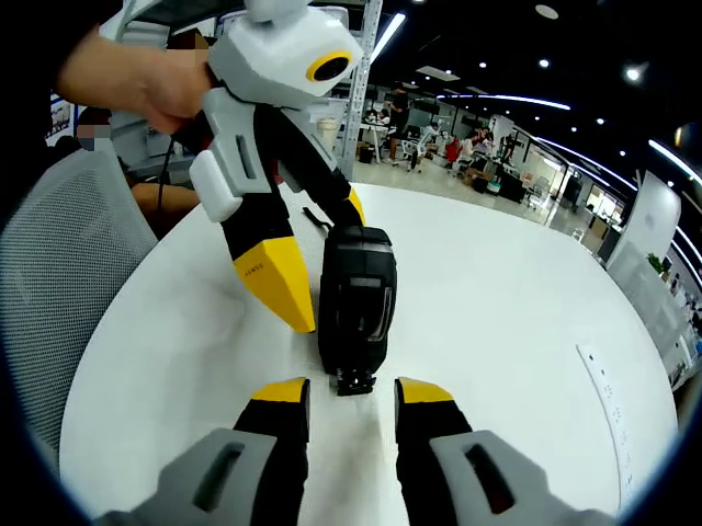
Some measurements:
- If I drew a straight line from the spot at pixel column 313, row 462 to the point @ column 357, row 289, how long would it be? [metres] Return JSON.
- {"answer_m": 0.11}
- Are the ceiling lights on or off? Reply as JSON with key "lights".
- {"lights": "on"}
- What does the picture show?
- A hand-held gripper with yellow-tipped fingers is at a black object on a white table, in an open office with a dark ceiling, while another gripper's jaws show at the bottom edge.
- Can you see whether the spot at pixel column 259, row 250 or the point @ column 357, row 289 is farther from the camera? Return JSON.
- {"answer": "point @ column 357, row 289"}
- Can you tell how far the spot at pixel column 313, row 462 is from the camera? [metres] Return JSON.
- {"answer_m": 0.10}
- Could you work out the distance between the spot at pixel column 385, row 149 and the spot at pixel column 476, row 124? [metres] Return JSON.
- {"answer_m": 3.00}
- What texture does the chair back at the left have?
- Fine mesh
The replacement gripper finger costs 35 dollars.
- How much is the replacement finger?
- The replacement gripper finger costs 35 dollars.
